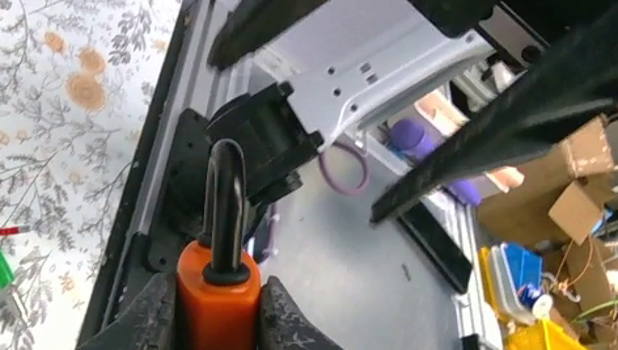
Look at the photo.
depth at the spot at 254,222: 496 millimetres
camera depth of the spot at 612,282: 3223 millimetres
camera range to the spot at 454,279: 843 millimetres
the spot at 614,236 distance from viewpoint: 3923 millimetres
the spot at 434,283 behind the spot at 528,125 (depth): 675 millimetres
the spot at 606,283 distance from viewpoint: 3200 millimetres
